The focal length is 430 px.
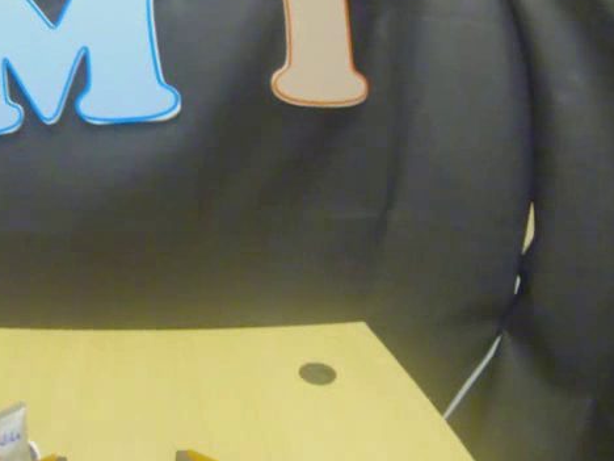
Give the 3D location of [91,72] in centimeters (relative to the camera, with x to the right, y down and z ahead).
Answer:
(-27.8, -26.5, 50.8)

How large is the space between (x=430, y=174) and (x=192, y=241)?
39.1 cm

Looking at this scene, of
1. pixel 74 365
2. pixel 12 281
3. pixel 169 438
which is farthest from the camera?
pixel 12 281

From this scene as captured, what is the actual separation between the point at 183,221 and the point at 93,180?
147 mm

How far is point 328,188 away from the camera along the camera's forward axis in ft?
2.11

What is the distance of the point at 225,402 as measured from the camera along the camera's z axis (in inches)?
18.56

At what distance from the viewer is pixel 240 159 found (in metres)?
0.59

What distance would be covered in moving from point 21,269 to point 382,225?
580mm

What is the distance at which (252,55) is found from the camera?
22.22 inches

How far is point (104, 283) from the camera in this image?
0.58m

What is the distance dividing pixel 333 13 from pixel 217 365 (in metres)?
0.61

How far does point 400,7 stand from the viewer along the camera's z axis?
0.60 m

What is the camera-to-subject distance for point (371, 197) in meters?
0.67

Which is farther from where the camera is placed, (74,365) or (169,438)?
(74,365)

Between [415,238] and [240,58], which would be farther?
[415,238]

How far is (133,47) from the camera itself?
517 millimetres

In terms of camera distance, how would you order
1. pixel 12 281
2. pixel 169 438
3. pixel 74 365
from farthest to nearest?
pixel 12 281 → pixel 74 365 → pixel 169 438

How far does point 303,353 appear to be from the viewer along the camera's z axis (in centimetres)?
61.0

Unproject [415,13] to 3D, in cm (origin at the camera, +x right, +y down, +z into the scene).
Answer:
(22.6, -38.9, 60.0)

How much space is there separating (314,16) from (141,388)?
640 mm

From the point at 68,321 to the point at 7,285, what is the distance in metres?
0.12

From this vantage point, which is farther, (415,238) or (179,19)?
(415,238)

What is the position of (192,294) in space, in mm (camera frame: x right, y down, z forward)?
(-175, 112, 625)
